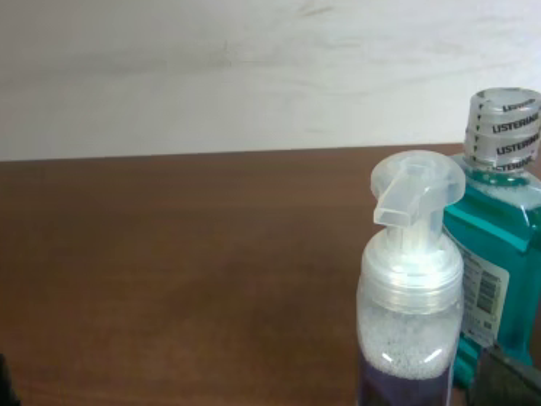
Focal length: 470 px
> the teal mouthwash bottle at (506, 237) less than 20 inches from the end effector fingertips
Reply YES or NO.
YES
